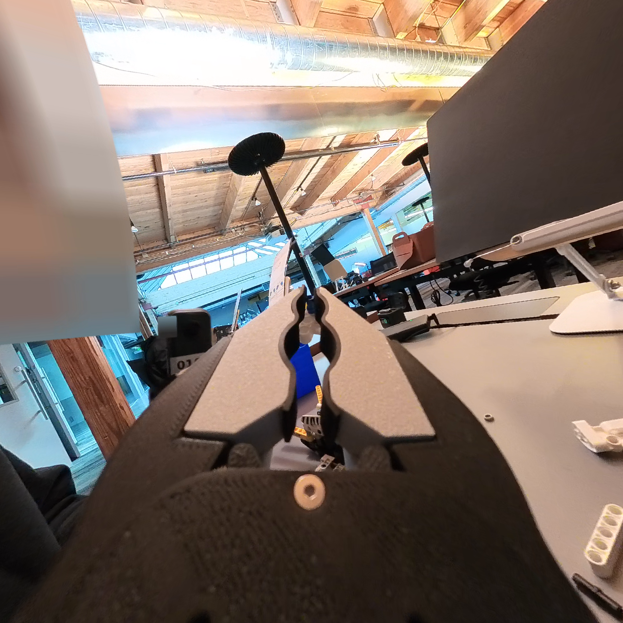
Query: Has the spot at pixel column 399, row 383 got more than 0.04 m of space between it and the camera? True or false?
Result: true
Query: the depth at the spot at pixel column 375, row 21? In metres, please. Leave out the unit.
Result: 2.87
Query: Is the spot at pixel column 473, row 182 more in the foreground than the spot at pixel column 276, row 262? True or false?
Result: true
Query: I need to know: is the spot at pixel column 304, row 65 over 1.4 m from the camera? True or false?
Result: true
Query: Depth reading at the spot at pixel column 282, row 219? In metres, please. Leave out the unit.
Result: 1.80
